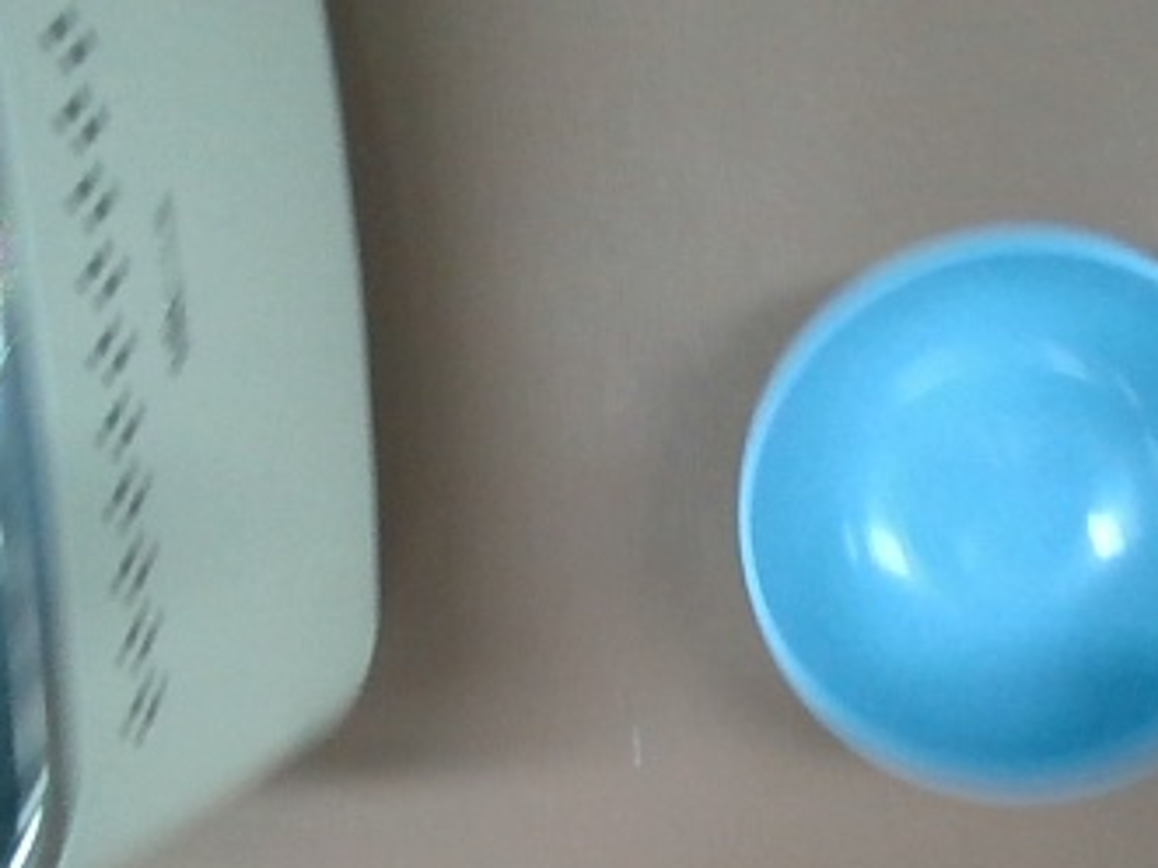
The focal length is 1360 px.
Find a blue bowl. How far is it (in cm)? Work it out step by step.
Position in the image: (1026, 488)
Endpoints: (1023, 229), (1023, 799)
Size in pixels = 799 - 229 = 570 px
True size ~ 14.3 cm
Distance = focal length * true size / size in pixels = 1360 * 14.3 / 570 = 34.1 cm
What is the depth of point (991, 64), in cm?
35.9
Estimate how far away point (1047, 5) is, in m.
0.35
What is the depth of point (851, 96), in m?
0.36
